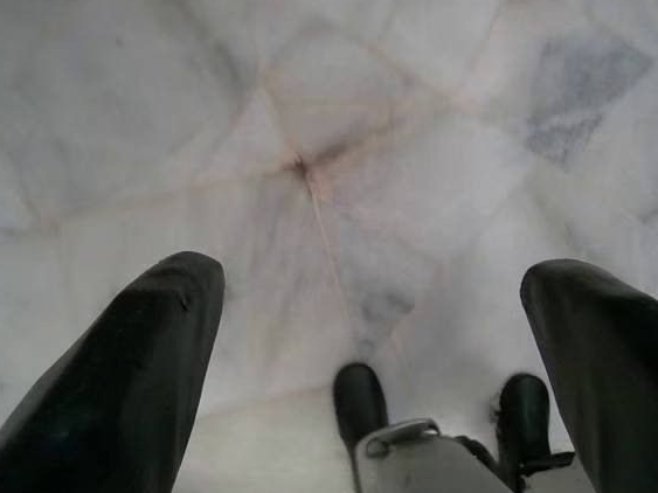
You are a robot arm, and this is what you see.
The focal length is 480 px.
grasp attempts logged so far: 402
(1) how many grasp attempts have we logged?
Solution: We have logged 402 grasp attempts.
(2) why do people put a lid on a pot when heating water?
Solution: The lid keeps heat in, so the water boils sooner.
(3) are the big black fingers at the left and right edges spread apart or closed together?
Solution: They are spread apart.
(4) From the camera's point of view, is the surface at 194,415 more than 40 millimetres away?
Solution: Yep.
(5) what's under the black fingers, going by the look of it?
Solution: a pale marble floor
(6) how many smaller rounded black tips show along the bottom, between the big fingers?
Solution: two
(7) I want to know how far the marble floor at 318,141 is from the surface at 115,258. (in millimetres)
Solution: 335
